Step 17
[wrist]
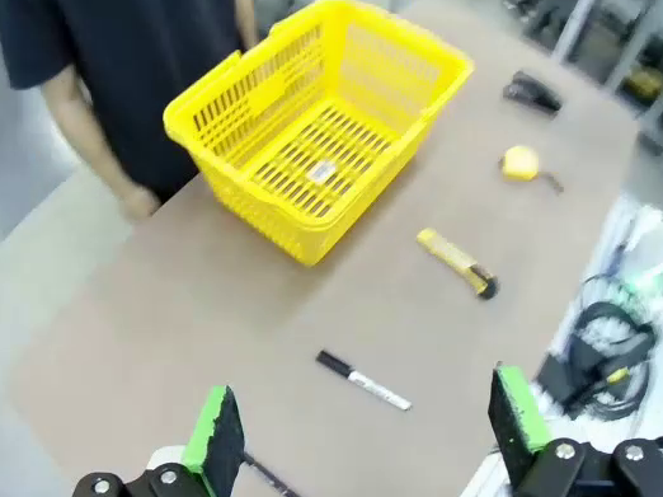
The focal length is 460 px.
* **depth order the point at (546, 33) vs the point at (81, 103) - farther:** the point at (546, 33)
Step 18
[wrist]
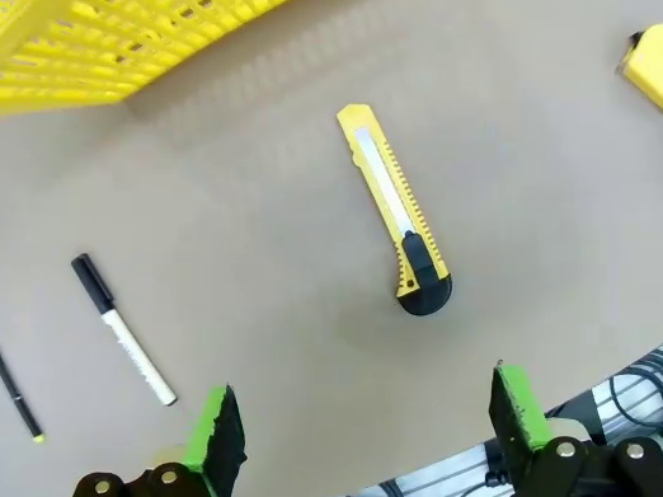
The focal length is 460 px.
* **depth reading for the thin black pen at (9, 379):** 36.2cm
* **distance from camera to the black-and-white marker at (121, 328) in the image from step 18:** 33.1cm
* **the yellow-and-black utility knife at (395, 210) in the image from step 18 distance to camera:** 29.7cm
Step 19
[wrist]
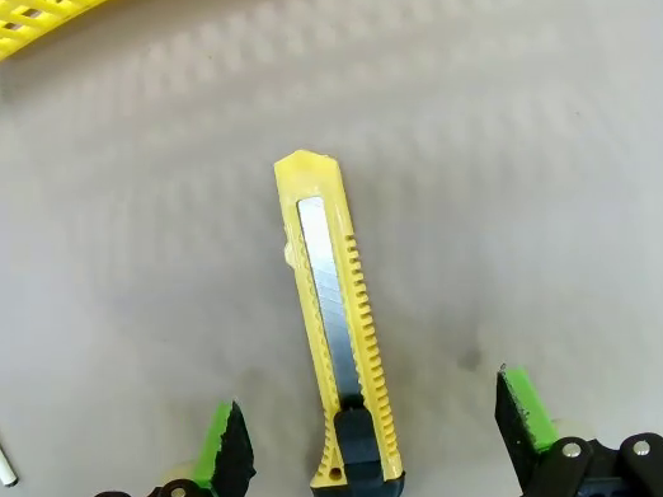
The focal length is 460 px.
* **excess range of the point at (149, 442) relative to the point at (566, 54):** 4.3cm
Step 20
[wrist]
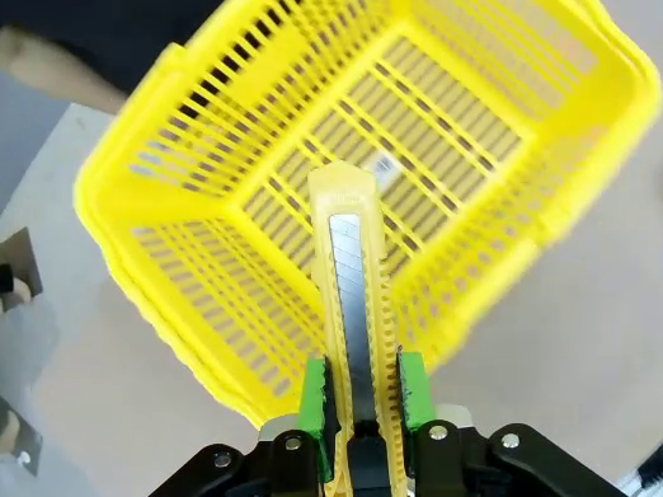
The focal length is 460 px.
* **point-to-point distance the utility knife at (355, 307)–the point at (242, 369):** 19.1cm
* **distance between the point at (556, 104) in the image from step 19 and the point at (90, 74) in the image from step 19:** 18.8cm
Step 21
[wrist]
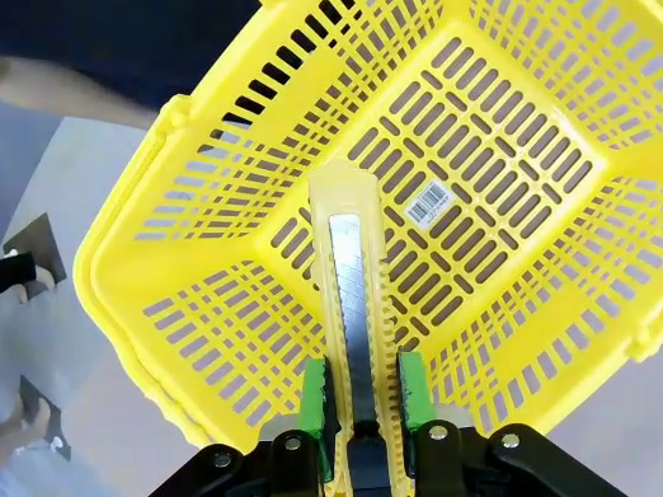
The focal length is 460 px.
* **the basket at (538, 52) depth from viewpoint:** 29.4cm
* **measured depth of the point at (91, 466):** 55.5cm
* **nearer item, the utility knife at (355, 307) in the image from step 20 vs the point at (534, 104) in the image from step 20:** the utility knife at (355, 307) in the image from step 20
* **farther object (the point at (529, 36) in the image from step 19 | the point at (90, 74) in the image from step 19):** the point at (90, 74) in the image from step 19
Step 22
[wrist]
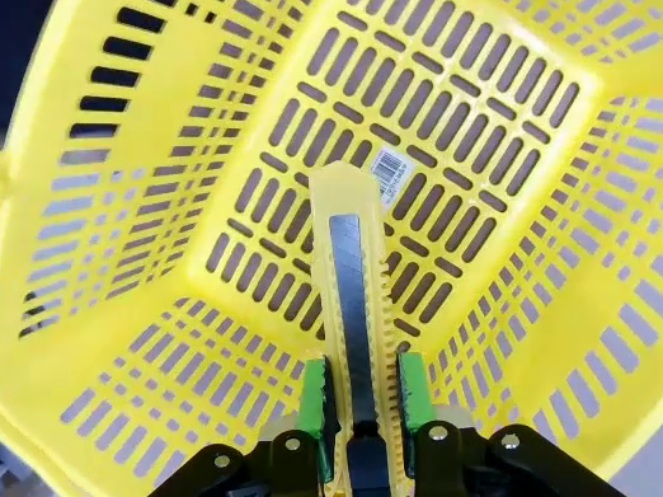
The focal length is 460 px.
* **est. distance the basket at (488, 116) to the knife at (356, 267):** 18.8cm
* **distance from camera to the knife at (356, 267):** 13.8cm
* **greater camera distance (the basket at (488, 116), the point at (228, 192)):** the point at (228, 192)
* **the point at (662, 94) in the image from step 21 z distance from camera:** 21.0cm
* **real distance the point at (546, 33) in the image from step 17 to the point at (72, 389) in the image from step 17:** 285.3cm
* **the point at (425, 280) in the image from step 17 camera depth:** 65.4cm
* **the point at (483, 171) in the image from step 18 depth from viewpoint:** 29.1cm
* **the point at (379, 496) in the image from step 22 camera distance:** 14.2cm
